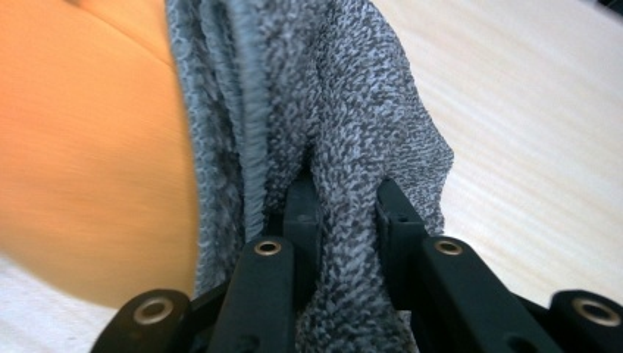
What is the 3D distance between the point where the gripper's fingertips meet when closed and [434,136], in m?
0.06

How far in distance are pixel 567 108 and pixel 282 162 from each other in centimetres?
30.6

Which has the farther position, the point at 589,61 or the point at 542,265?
the point at 589,61

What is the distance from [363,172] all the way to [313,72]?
34 millimetres

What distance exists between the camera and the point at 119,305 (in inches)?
6.07

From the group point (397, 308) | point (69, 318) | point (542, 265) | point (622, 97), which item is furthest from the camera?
point (622, 97)

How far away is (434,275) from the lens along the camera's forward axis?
0.06m

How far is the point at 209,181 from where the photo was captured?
97 millimetres

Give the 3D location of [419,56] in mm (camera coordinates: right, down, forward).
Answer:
(90, -99, 265)

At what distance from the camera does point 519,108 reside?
267mm

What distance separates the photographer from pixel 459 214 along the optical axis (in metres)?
0.21

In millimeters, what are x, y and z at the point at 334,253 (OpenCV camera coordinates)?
(6, 19, 78)

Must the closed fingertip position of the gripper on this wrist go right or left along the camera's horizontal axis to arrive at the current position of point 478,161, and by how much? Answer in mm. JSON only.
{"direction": "right", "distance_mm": 115}

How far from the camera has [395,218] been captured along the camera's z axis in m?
0.08

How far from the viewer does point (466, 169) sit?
0.23 meters

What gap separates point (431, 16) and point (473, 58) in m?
0.05

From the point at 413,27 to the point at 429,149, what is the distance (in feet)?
0.61

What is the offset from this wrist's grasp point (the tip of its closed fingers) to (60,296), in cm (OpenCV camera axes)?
(-12.8, 5.1, 3.8)

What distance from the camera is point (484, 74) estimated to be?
27.3 cm

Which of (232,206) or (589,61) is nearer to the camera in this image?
(232,206)

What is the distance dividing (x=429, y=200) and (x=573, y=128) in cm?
23.0

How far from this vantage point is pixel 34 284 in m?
0.15

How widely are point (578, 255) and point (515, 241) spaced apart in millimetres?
51

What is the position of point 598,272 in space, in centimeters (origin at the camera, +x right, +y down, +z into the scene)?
(20.0, 6.7, 22.0)

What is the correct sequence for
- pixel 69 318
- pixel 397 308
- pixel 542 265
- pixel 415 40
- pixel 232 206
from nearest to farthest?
pixel 397 308, pixel 232 206, pixel 69 318, pixel 542 265, pixel 415 40

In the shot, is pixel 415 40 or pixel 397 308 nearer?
pixel 397 308

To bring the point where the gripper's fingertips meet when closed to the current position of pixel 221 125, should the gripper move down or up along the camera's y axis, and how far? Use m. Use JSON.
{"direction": "up", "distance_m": 0.022}
